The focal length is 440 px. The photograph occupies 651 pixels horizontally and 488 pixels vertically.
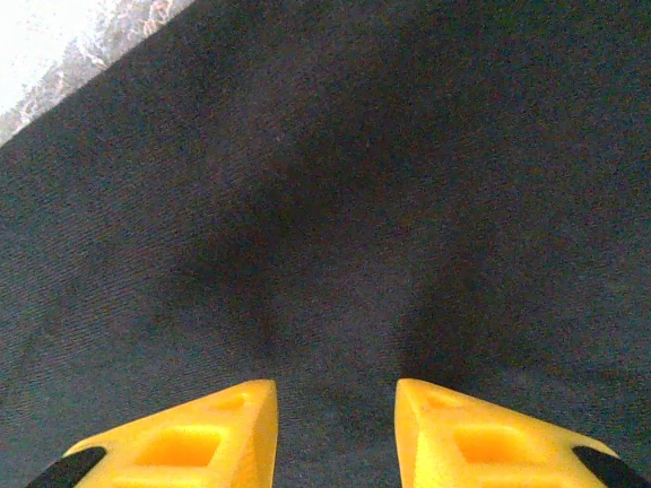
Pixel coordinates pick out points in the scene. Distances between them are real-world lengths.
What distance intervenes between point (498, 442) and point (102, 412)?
0.113 metres

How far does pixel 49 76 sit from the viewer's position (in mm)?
85

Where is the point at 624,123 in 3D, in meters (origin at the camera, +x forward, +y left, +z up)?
(0.071, -0.050, 0.020)

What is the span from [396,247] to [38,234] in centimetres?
8.2

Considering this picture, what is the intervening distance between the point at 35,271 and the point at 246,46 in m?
0.077

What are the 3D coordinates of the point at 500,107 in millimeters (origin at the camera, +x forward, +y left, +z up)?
(73, -30, 23)

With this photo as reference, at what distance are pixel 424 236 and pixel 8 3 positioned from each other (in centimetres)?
8.9

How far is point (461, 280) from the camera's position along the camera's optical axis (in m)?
0.090

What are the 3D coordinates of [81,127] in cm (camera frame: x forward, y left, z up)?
(8.9, 4.9, 2.4)

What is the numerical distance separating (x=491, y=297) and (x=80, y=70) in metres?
0.092

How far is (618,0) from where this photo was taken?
0.064 metres

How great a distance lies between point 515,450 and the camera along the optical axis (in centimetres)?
6.9

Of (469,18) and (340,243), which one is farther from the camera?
(340,243)

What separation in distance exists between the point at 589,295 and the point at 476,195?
0.032 metres

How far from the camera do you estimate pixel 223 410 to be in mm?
77

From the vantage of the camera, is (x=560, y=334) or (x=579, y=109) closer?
(x=579, y=109)

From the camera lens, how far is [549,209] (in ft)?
0.262

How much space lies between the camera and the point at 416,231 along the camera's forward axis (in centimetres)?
8.7

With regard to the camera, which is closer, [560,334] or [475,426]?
[475,426]

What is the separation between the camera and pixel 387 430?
0.114 meters

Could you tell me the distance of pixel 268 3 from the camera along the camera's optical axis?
72mm
